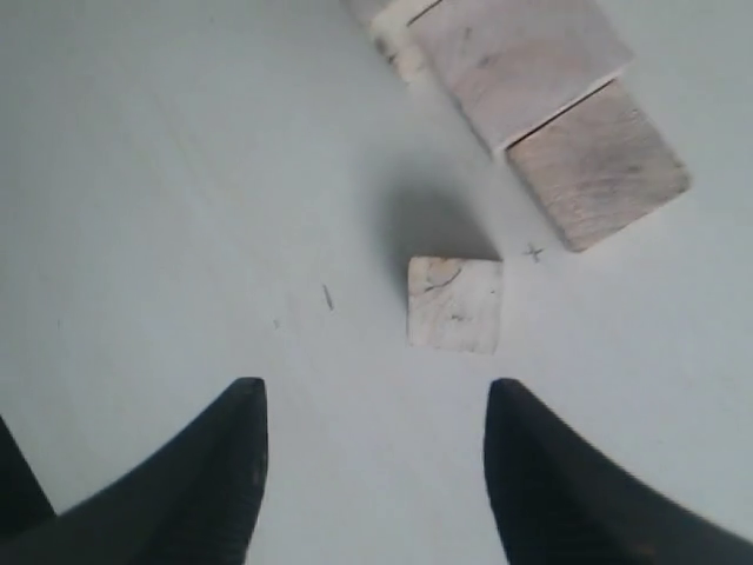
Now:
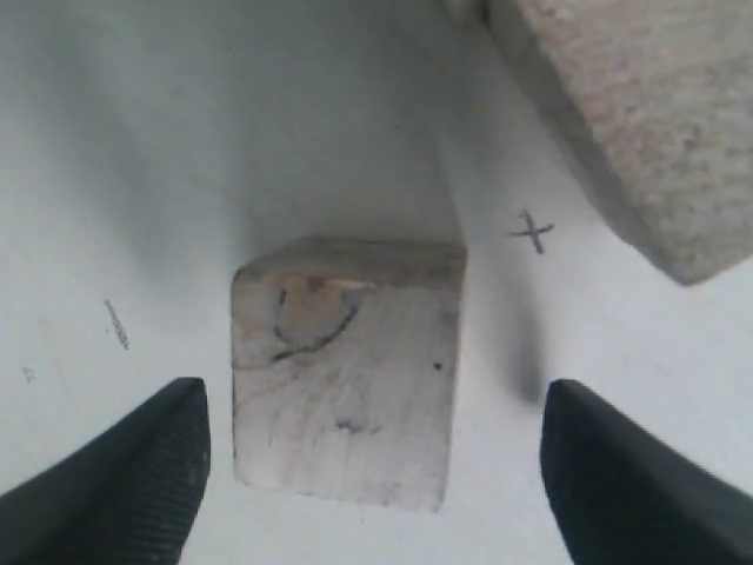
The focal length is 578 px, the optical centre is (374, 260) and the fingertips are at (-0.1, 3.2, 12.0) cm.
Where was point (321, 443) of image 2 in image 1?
[445, 325]
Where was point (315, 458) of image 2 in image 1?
[442, 331]
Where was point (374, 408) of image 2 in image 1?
[467, 310]
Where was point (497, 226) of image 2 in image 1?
[517, 249]
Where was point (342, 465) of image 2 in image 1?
[453, 334]
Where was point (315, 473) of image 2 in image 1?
[442, 338]
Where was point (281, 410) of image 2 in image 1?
[428, 311]
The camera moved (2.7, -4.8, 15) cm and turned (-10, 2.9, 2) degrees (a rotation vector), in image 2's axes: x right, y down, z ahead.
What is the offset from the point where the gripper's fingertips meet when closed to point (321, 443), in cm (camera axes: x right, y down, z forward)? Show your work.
Same point in image 1: (445, 325)
Lens distortion: small
With the camera's turn undone = (445, 325) rotated by (10, -2.9, -2) degrees = (416, 222)
Disparity in y = 222 − 443 = -221 px
Pixels from centre = 222 − 260 = -38 px
Depth = (focal length × move down − pixels from centre × move ahead) / disparity = (578 × (-4.8) − (-38) × 15) / (-221) = (-2774.4 − (-570)) / (-221) = -2204.4 / (-221) = 10.0 cm
Right of the camera = (x − centre x) × depth / focal length = (321 − 374) × 10.0 / 578 = -0.9 cm
Down from the camera = (y − centre y) × depth / focal length = (443 − 260) × 10.0 / 578 = 3.2 cm
Offset = (right, down, depth) − fingertips = (-0.9, 3.2, 10.0) − (-0.1, 3.2, 12.0) = (-0.8, 0.0, -2.0) cm
Would the fingertips close on that exact spot? yes
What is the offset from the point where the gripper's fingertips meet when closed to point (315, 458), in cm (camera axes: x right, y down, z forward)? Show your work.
Same point in image 1: (442, 331)
Lens distortion: small
With the camera's turn undone = (442, 331) rotated by (10, -2.9, -2) degrees = (413, 228)
Disparity in y = 228 − 458 = -230 px
Pixels from centre = 228 − 260 = -32 px
Depth = (focal length × move down − pixels from centre × move ahead) / disparity = (578 × (-4.8) − (-32) × 15) / (-230) = (-2774.4 − (-480)) / (-230) = -2294.4 / (-230) = 10.0 cm
Right of the camera = (x − centre x) × depth / focal length = (315 − 374) × 10.0 / 578 = -1.0 cm
Down from the camera = (y − centre y) × depth / focal length = (458 − 260) × 10.0 / 578 = 3.4 cm
Offset = (right, down, depth) − fingertips = (-1.0, 3.4, 10.0) − (-0.1, 3.2, 12.0) = (-0.9, 0.2, -2.0) cm
Would the fingertips close on that exact spot? yes
